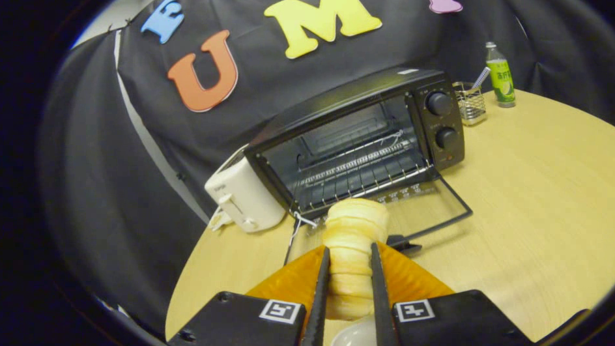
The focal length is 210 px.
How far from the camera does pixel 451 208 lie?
0.24m

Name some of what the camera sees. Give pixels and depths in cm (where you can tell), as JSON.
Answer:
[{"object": "food", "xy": [351, 253]}, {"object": "wire basket", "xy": [470, 103]}, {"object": "green-labelled bottle", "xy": [501, 75], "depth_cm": 29.5}, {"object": "toaster oven", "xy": [359, 141]}, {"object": "white toaster", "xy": [245, 196], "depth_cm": 39.0}]

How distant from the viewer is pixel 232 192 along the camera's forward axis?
15.36 inches

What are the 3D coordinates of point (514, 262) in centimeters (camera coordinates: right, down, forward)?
(20.9, 11.6, 12.2)

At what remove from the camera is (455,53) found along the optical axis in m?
0.49

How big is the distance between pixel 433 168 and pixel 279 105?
548 millimetres

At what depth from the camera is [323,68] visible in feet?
1.99

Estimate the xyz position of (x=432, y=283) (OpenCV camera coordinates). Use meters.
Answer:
(0.057, 0.063, 0.078)

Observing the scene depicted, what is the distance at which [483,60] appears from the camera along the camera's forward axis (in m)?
0.48

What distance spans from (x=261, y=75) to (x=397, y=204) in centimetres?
62.8

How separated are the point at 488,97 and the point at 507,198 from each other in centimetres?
48.8

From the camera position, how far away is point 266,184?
343 millimetres

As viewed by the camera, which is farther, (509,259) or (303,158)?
(303,158)

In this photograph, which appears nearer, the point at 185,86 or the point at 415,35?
the point at 415,35

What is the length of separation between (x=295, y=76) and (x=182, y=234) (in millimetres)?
864

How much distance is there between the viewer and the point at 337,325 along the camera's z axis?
0.18 meters

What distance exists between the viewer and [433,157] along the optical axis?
0.917 ft

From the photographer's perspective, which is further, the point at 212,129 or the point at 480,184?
the point at 212,129
